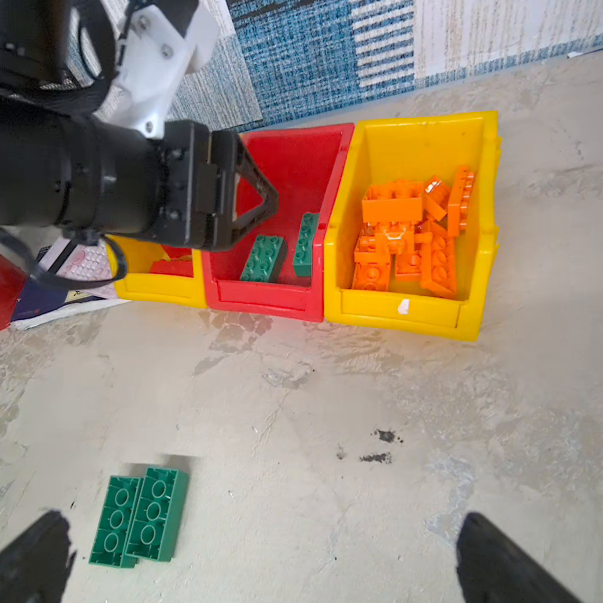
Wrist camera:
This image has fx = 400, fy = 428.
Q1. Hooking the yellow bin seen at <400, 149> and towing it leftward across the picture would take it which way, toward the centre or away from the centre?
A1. toward the centre

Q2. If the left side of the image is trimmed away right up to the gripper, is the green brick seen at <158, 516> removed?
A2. yes

